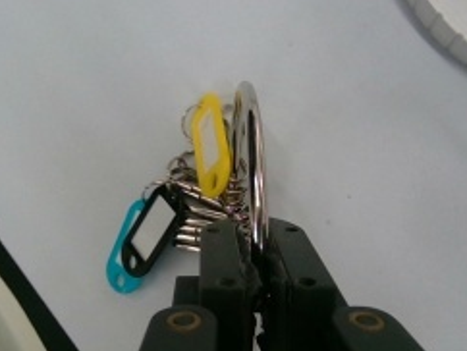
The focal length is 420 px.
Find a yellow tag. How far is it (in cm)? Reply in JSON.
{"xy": [213, 153], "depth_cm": 17.3}
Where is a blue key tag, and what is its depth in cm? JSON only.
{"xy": [124, 282], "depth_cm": 20.6}
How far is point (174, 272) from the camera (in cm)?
20.1
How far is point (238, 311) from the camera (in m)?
0.08
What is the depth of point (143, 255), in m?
0.20
